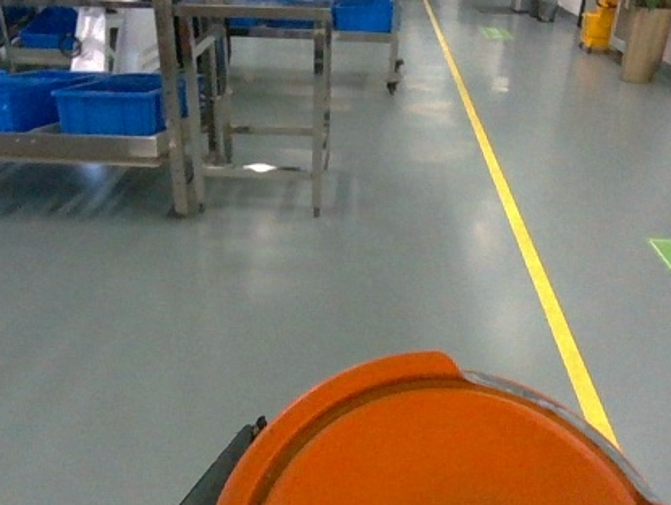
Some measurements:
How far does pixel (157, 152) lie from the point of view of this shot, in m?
2.351 meters or so.
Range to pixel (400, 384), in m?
Around 0.071 meters.
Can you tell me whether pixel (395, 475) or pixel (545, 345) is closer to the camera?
It's pixel (395, 475).
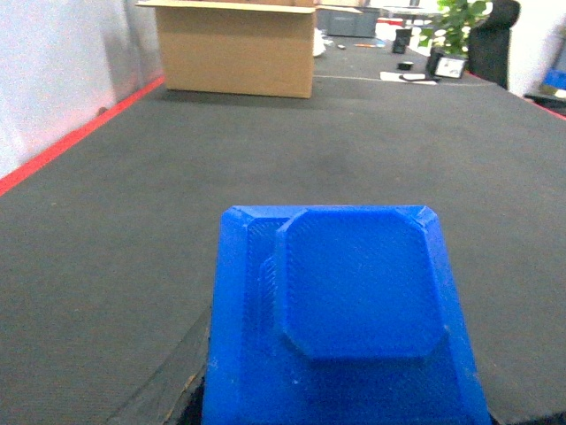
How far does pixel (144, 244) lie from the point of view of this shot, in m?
0.472 meters or so.
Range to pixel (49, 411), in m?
Around 0.288 meters.
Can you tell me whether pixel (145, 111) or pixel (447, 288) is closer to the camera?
It's pixel (447, 288).
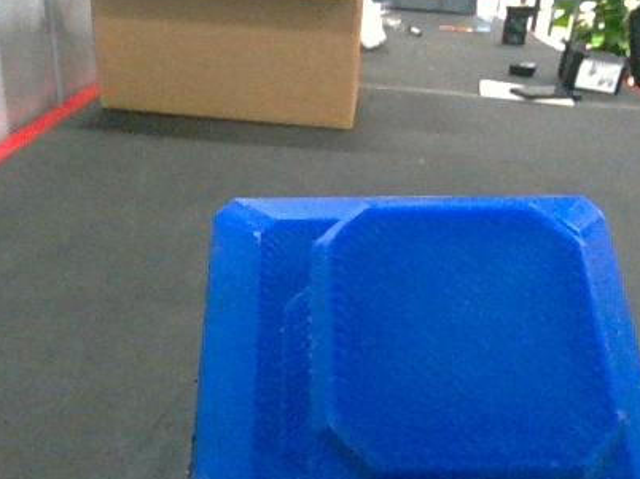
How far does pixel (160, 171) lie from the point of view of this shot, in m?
0.931 meters or so.
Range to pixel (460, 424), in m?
Around 0.062 meters.
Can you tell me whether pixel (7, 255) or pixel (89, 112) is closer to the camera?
It's pixel (7, 255).
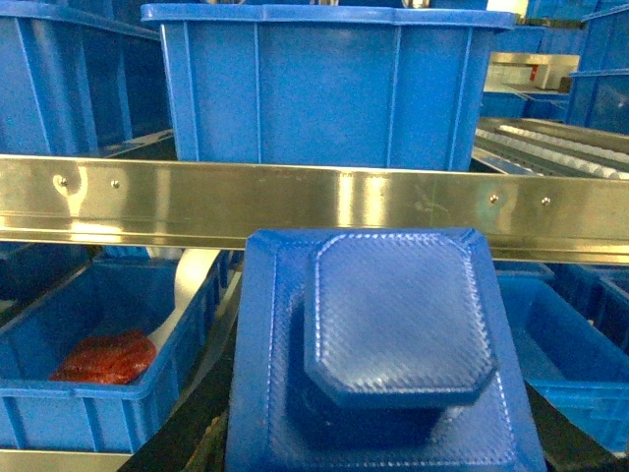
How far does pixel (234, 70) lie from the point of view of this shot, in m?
0.378 meters or so.
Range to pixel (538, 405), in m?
Around 0.068 meters.
